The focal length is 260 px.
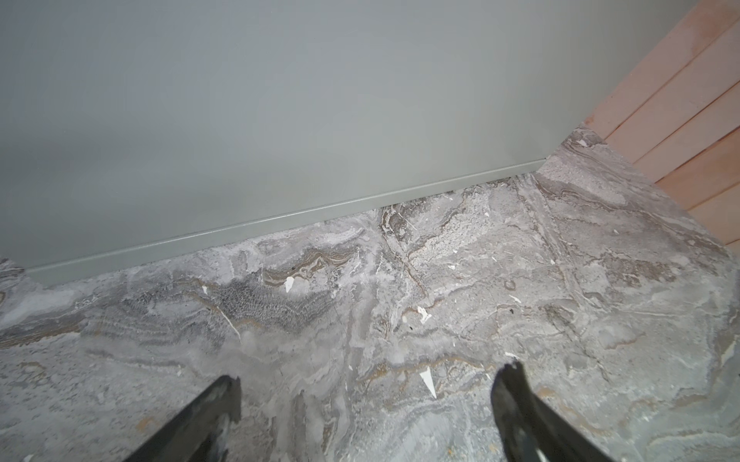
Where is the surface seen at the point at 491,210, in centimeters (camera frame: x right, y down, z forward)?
(15.8, -3.2, 31.6)

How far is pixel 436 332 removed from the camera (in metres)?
0.22

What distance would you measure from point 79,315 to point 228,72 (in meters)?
0.18

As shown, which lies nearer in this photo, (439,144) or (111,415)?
(111,415)

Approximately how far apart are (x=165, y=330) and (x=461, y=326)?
0.23m

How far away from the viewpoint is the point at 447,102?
19.7cm

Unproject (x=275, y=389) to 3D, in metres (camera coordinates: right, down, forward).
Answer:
(-0.059, 0.096, 0.176)

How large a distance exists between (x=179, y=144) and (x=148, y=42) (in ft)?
0.15

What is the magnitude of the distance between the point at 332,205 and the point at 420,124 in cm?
9.9

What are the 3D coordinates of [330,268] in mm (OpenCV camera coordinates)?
(-28, 25, 230)

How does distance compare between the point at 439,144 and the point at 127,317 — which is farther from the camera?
the point at 439,144

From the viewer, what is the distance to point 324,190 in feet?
0.72

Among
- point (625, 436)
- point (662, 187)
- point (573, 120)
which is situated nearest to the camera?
point (625, 436)

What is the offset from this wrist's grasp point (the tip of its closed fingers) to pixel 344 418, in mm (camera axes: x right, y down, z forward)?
(-11, 64, 82)

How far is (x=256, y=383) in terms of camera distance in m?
0.18

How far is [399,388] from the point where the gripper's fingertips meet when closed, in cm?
11.6

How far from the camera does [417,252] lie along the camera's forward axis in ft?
0.85

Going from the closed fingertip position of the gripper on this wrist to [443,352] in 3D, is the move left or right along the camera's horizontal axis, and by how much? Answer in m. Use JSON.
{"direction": "right", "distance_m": 0.068}

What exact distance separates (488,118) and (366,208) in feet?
0.44

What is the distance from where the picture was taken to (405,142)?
213 millimetres

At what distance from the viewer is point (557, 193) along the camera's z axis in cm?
36.5

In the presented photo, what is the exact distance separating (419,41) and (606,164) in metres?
0.48

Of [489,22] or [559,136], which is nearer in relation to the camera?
[489,22]

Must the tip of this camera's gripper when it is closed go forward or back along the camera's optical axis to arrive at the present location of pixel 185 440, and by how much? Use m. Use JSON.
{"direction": "back", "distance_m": 0.028}

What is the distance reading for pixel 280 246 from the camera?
0.755 feet

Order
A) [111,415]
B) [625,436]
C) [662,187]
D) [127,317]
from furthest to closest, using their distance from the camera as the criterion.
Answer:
[662,187]
[625,436]
[127,317]
[111,415]

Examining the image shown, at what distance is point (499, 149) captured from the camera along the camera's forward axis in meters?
0.29
